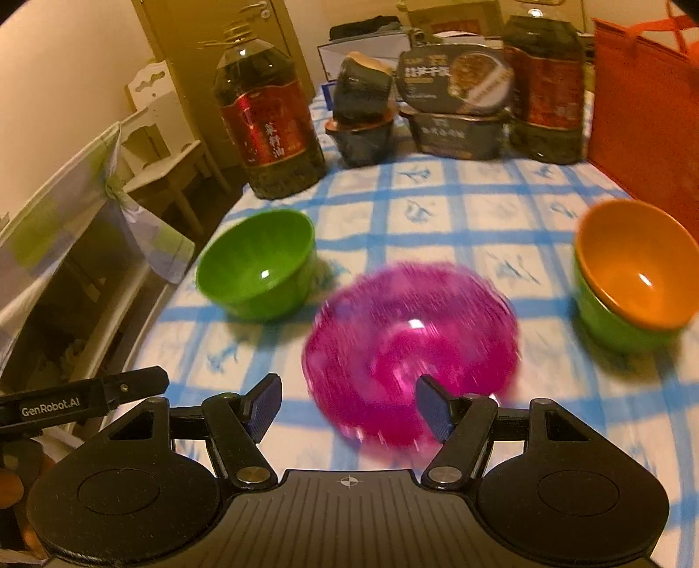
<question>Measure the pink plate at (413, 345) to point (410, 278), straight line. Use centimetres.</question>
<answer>6.8 cm</answer>
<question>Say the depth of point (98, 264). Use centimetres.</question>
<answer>101.7 cm</answer>
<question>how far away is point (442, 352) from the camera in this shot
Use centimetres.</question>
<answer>29.7 cm</answer>
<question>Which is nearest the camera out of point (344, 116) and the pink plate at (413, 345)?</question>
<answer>the pink plate at (413, 345)</answer>
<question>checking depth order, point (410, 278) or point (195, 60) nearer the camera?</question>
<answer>point (410, 278)</answer>
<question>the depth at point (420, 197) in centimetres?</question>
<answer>47.3 cm</answer>
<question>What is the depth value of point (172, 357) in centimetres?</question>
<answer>38.4 cm</answer>
